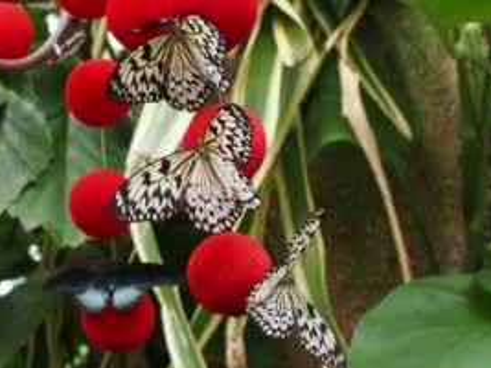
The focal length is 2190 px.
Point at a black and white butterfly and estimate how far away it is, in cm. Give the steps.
Location: (295, 306)
Edge pixels: (289, 241), (320, 363)
Span in the image = √((320 − 289)² + (363 − 241)²) = 126 px
True span ≈ 8.6 cm
Depth = focal length × true span ÷ span in the image = 2190 × 8.6 ÷ 126 = 149.5 cm
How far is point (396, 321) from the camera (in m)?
1.886
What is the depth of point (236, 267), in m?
1.369
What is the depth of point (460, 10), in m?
1.901
